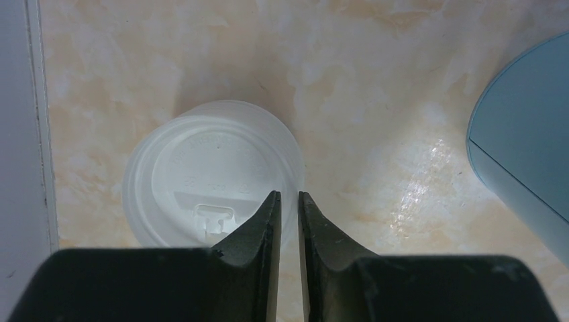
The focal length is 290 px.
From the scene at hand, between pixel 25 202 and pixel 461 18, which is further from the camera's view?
pixel 25 202

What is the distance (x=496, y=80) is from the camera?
0.156 meters

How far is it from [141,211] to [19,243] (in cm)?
24.6

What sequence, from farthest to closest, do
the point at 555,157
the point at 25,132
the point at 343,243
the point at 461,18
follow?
the point at 25,132, the point at 461,18, the point at 555,157, the point at 343,243

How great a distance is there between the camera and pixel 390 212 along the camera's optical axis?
203mm

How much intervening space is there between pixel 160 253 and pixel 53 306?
11 millimetres

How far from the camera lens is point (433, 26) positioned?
0.153 m

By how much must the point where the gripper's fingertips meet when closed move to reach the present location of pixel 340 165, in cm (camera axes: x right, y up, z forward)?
(3.4, 1.6, 4.5)

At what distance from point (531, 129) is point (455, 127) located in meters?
0.052

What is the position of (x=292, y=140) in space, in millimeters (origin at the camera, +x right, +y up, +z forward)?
(2, 13, 183)

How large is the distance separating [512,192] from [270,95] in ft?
0.452

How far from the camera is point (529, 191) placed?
0.117m

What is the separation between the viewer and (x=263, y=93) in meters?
0.182

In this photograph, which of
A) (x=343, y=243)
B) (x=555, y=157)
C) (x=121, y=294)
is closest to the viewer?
(x=121, y=294)

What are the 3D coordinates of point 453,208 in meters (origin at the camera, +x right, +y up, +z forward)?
(0.111, -0.032, 0.195)

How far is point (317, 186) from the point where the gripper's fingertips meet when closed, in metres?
0.057

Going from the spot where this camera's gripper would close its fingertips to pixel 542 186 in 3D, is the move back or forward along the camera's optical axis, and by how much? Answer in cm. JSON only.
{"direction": "back", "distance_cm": 3.9}

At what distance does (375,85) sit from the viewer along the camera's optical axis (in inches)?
6.68

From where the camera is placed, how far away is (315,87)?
0.175 metres

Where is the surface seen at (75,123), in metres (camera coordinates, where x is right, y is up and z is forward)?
(-0.158, 0.028, 0.212)

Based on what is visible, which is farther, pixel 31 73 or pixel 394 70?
pixel 31 73

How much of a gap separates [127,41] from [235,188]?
11.7 centimetres

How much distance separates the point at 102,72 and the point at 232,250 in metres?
0.179

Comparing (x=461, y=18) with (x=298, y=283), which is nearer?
(x=461, y=18)

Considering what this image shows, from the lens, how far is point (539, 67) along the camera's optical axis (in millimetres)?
135

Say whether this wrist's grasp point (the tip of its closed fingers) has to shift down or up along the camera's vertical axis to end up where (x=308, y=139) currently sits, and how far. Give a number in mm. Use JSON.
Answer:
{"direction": "up", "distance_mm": 34}

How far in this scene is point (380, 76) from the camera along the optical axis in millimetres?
167
